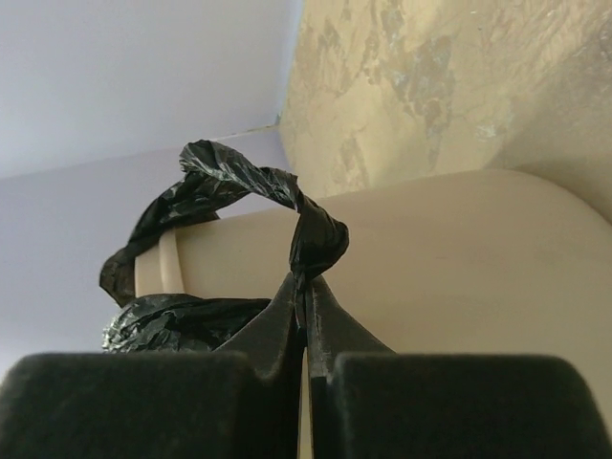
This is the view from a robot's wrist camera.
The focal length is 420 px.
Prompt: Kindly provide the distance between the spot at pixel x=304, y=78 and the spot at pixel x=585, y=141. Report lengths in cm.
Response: It comes to 52.5 centimeters.

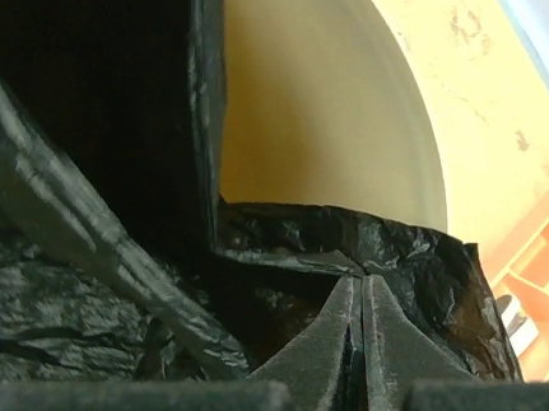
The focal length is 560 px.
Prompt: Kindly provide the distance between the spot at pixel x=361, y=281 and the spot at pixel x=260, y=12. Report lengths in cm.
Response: It comes to 13.3 centimeters.

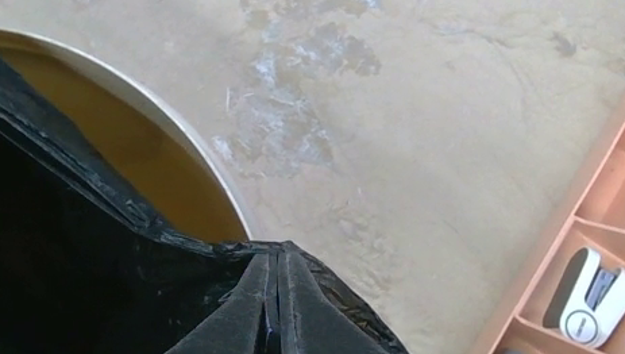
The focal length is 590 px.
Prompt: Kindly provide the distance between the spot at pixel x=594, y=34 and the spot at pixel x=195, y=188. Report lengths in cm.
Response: It comes to 40.9 centimeters.

